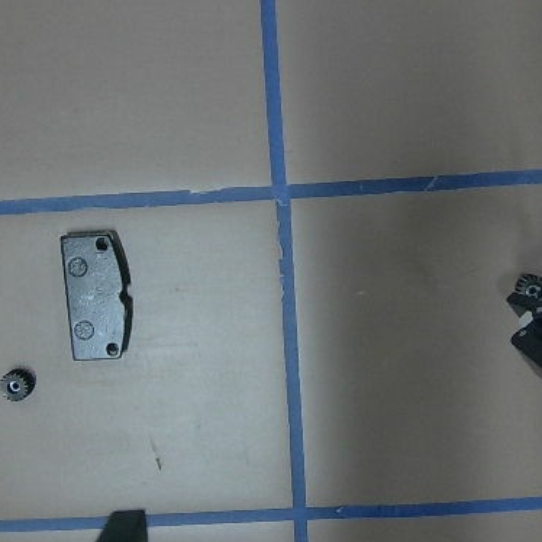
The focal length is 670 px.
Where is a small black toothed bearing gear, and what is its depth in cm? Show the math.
Location: (18, 384)
Opposite edges: (5, 396), (29, 371)
Apparent span = sqrt((29 - 5)^2 + (396 - 371)^2) = 35 px
Actual span ≈ 2.4 cm
Depth = focal length * actual span / apparent span = 670 * 2.4 / 35 = 45.9 cm
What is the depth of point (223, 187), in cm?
46.3
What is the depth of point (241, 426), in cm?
49.0
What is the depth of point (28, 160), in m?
0.462
